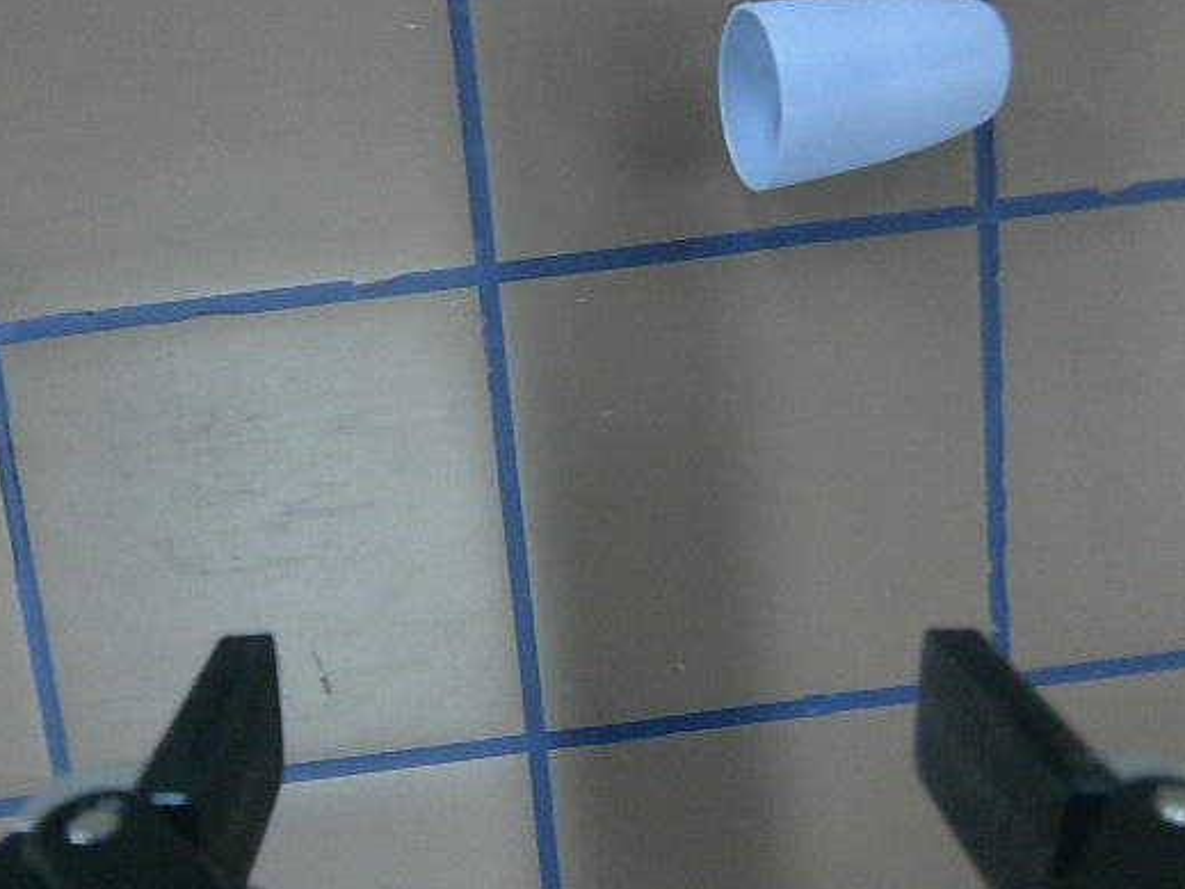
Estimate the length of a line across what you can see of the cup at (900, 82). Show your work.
True size ≈ 12.1 cm
Endpoints: (719, 99), (1008, 72)
Apparent size = √((1008 − 719)² + (99 − 72)²) = 290 px
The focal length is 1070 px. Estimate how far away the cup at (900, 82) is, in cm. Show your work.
Distance from the camera = focal length × true size ÷ apparent size = 1070 × 12.1 ÷ 290 = 44.6 cm
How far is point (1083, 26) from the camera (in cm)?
50.1
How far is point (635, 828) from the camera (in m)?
0.559
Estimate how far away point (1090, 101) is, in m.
0.507
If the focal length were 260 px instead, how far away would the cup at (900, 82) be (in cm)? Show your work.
Distance from the camera = focal length × true size ÷ apparent size = 260 × 12.1 ÷ 290 = 10.8 cm
